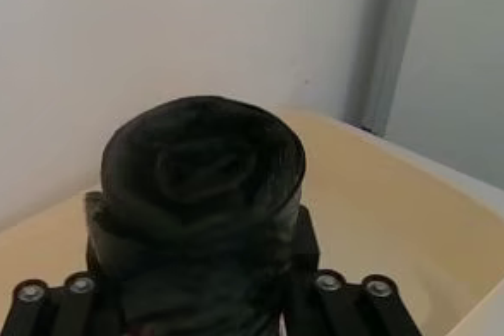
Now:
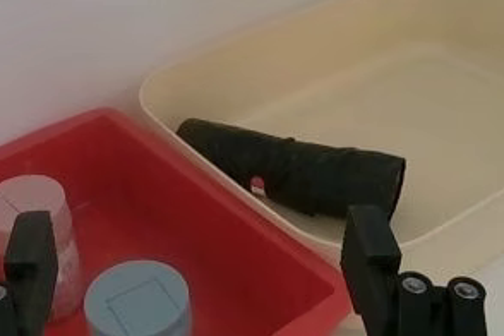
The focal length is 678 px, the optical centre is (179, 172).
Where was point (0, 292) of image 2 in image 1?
on the gripper
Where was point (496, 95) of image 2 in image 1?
[345, 245]
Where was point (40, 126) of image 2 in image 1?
out of view
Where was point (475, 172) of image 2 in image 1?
out of view
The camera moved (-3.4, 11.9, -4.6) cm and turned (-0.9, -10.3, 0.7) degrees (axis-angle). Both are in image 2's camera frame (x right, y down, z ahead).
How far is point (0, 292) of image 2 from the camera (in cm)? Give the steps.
In image 1: it moves with the camera, so can't triangulate
Depth by eye ≈ 14.9 cm
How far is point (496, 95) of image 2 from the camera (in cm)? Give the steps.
In image 1: (345, 245)
Lens distortion: small
With the camera's turn undone = (345, 245) rotated by (0.9, 10.3, -0.7) degrees = (482, 236)
Shift in y = 236 - 95 = 141 px
Pixels from centre = 236 - 172 = 64 px
Depth = (focal length · move down - pixels from centre · move ahead) / shift = (678 · 11.9 - 64 · (-4.6)) / 141 = (8068.2 - (-294.4)) / 141 = 8362.6 / 141 = 59.3 cm
